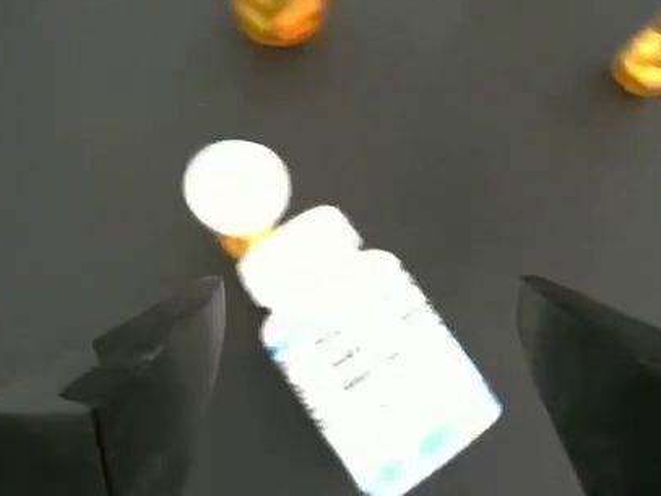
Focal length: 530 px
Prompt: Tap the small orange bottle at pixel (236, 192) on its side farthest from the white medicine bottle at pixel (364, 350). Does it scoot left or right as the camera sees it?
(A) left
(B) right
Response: (B) right

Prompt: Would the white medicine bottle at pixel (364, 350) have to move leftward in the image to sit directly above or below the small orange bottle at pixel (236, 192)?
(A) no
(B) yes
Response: (B) yes

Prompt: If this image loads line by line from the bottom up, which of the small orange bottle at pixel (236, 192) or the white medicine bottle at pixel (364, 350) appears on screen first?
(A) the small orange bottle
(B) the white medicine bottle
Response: (B) the white medicine bottle

